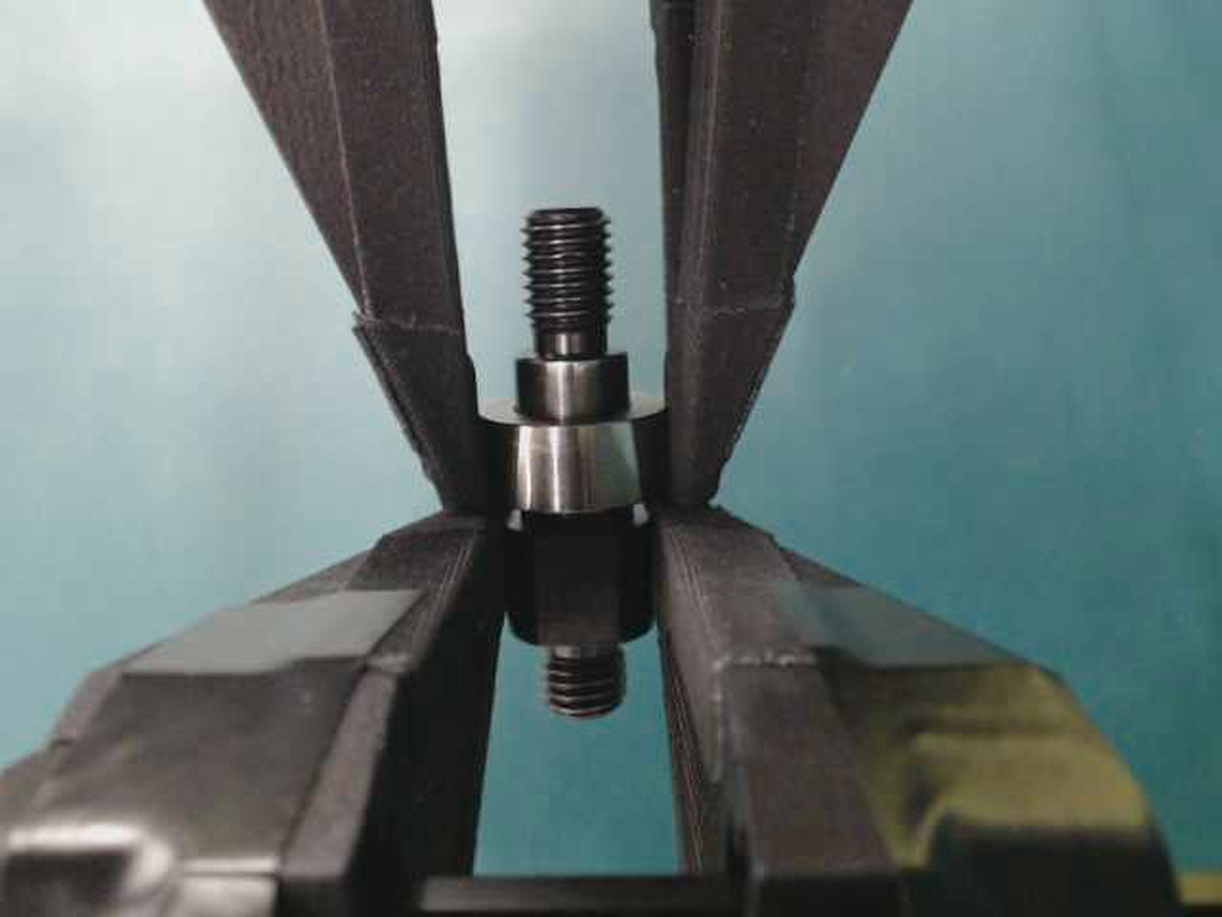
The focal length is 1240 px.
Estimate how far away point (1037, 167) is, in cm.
21.3
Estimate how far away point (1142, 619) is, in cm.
18.5
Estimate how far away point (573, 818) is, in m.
0.183
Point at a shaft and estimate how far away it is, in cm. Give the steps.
Location: (569, 277)
Endpoints: (567, 209), (567, 358)
Apparent span = 358 − 209 = 149 px
Physical span ≈ 1.6 cm
Distance from the camera = focal length × physical span / apparent span = 1240 × 1.6 / 149 = 13.3 cm
